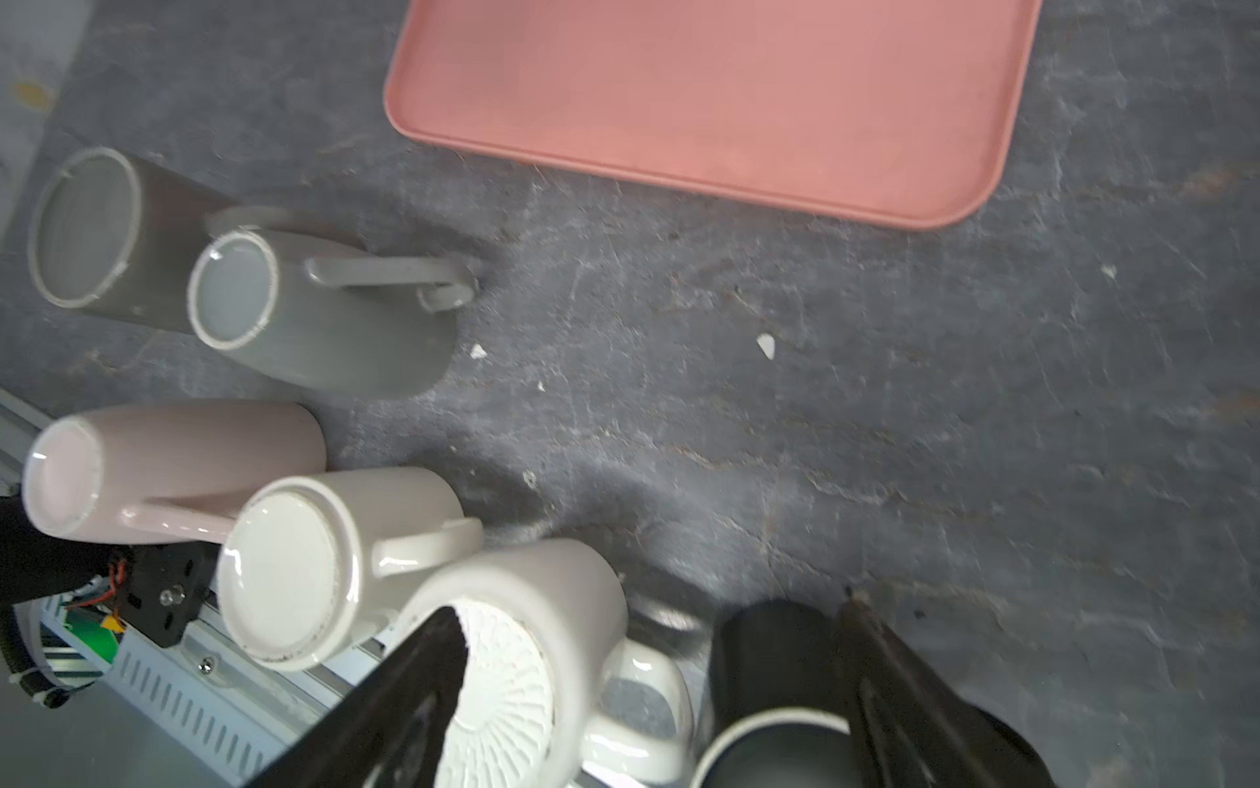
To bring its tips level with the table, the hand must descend 154 millimetres.
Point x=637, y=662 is 23 millimetres above the table.
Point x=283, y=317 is 97 millimetres above the table.
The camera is 251 millimetres above the table.
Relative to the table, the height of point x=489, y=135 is 0 millimetres.
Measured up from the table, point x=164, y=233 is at 103 millimetres.
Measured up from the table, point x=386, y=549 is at 68 millimetres.
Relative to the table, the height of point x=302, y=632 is 81 millimetres.
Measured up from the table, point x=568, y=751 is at 85 millimetres.
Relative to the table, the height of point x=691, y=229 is 0 millimetres.
